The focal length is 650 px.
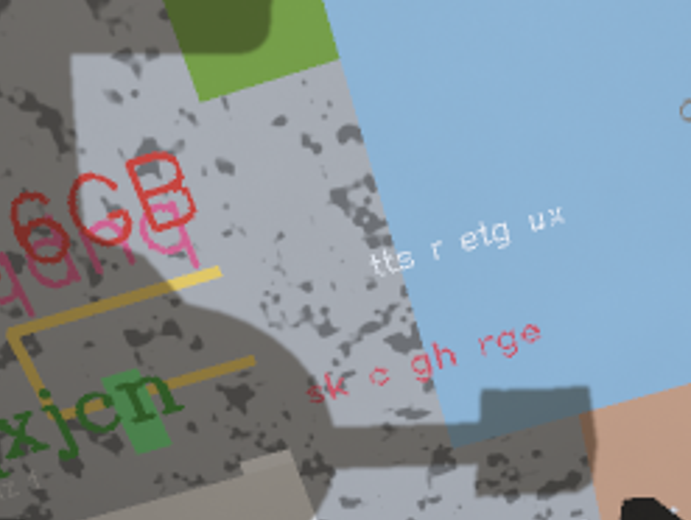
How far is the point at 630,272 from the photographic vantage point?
0.382 ft

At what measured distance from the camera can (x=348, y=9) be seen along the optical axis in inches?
4.07

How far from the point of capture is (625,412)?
12.5 centimetres

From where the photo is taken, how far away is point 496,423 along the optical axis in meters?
0.125

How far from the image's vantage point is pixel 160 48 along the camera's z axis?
105 millimetres

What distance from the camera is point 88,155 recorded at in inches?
4.30

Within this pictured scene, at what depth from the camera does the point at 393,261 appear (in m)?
0.115

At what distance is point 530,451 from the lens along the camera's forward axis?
0.127 meters
